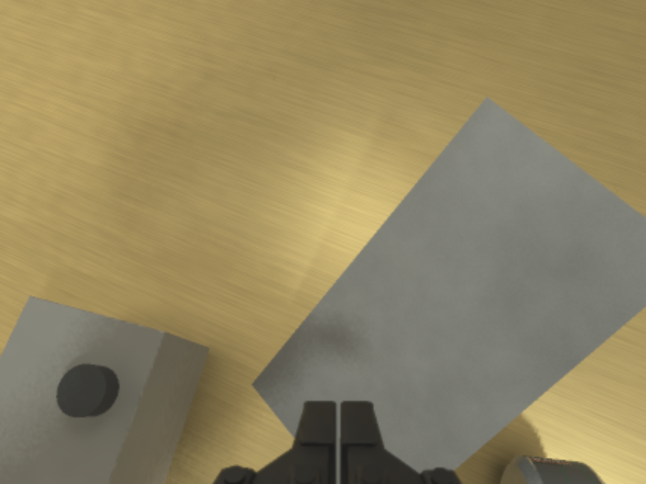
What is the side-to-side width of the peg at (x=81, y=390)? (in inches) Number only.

0.9

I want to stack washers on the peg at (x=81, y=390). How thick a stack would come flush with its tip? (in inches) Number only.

0.5

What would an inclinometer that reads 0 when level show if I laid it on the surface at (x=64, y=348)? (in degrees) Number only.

0

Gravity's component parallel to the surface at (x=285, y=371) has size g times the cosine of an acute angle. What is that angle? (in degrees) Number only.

56

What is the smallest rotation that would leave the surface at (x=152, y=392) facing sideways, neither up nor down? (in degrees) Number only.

0

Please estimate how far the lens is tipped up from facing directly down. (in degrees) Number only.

19

